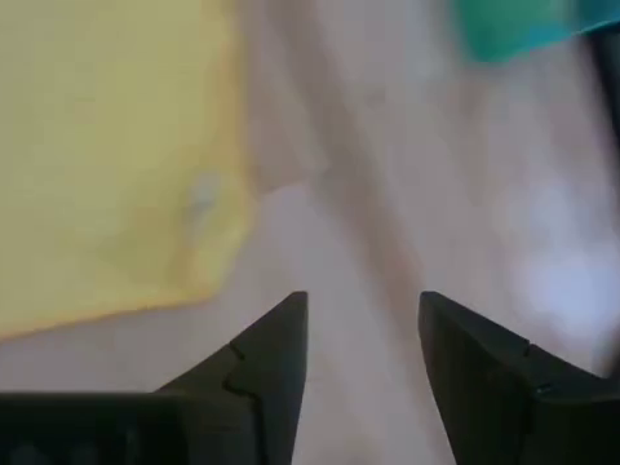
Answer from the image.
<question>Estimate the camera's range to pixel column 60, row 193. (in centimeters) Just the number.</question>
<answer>17.4</answer>
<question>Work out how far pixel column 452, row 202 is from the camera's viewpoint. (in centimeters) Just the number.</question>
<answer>29.4</answer>
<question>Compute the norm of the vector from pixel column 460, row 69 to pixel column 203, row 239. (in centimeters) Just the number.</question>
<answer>23.1</answer>
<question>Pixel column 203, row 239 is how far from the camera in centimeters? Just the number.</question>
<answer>20.2</answer>
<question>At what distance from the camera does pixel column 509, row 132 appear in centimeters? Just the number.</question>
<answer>33.5</answer>
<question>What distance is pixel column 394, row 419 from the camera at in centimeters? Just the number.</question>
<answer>25.2</answer>
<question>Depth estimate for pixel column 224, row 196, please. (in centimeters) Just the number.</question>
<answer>20.9</answer>
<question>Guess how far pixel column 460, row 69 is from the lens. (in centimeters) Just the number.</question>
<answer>30.9</answer>
